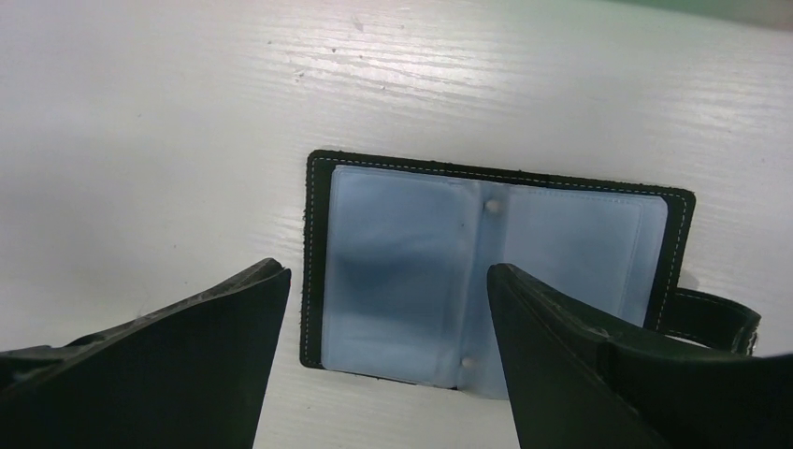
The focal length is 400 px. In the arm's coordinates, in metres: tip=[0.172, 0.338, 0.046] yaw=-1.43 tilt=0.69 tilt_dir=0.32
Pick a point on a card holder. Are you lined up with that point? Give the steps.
Card holder: at (414, 222)
Going straight down, the gripper lands at: (397, 251)
Gap right in the picture: about 0.007 m
Gap up in the picture: about 0.013 m
Picture right, in the arm's axes = (cos(yaw), sin(yaw)) = (cos(-1.43), sin(-1.43)) = (0.140, -0.990)
Picture up, in the arm's axes = (-sin(yaw), cos(yaw)) = (0.990, 0.140)
Move = gap right * picture right + gap up * picture up = 0.007 * (0.140, -0.990) + 0.013 * (0.990, 0.140) = (0.014, -0.005) m
Goal = tip + move = (0.172, 0.338) + (0.014, -0.005) = (0.186, 0.333) m
Length of the move = sqrt(0.014^2 + (-0.005)^2) = 0.015 m
Lined up (within 0.02 m)? 0.015 < 0.02, so yes
